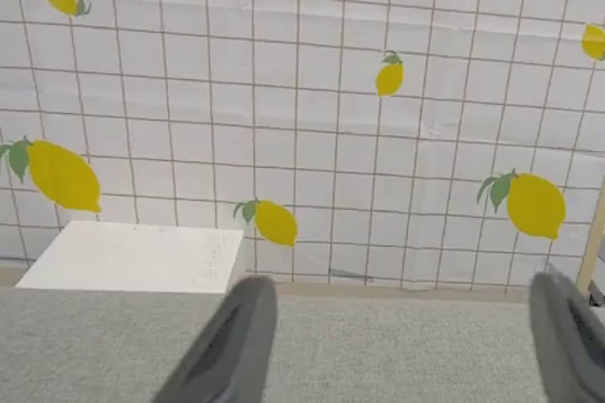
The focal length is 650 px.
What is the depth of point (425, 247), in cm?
86.8
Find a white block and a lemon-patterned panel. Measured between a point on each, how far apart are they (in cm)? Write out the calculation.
White block: pixel (134, 259), depth ≈ 76.6 cm
Lemon-patterned panel: pixel (129, 40), depth ≈ 72.3 cm
Gap in the image plane ≈ 24.7 cm
Depth gap = 76.6 - 72.3 = 4.3 cm
Total distance = √(gap in the image plane² + depth gap²) = √(24.7² + 4.3²) = 25.1 cm
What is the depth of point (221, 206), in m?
0.828
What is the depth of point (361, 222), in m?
0.845
